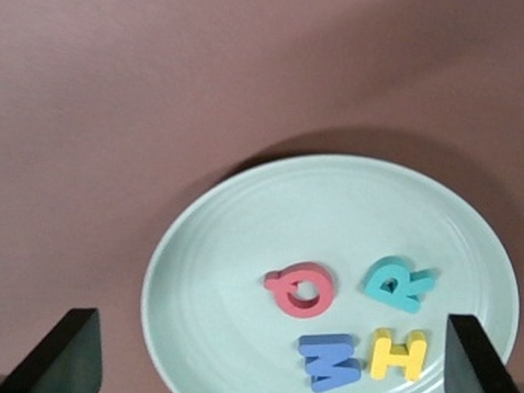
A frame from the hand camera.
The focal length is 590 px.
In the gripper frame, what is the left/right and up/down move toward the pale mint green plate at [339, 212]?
2.5 cm to the right and 0.2 cm up.

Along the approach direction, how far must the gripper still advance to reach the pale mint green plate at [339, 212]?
14.6 cm ahead.

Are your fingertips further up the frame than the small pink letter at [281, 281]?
No.

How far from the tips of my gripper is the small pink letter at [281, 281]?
15.4 cm, roughly.

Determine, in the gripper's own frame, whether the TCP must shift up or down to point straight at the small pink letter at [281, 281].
Move down.

